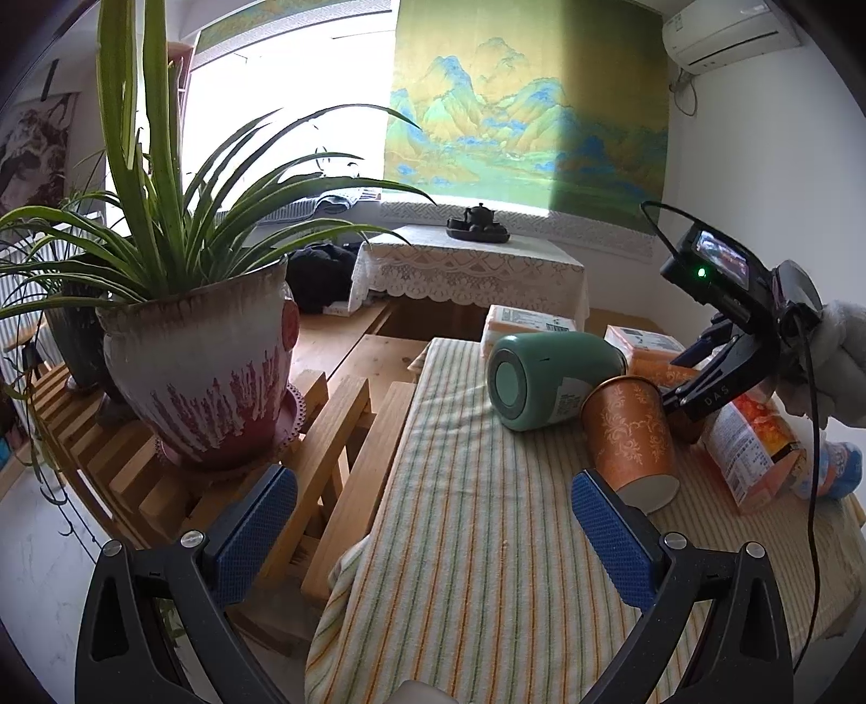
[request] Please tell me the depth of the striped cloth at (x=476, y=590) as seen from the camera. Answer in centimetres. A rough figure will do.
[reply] 15 cm.
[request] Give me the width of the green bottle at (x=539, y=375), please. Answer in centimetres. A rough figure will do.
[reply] 7 cm.
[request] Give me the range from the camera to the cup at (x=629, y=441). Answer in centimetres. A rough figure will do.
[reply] 19 cm.
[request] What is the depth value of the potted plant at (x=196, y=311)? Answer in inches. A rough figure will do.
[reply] 6 in.
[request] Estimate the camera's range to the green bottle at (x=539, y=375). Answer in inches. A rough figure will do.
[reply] 9 in.
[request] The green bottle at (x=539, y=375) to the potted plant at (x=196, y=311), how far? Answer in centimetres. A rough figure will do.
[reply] 23 cm.
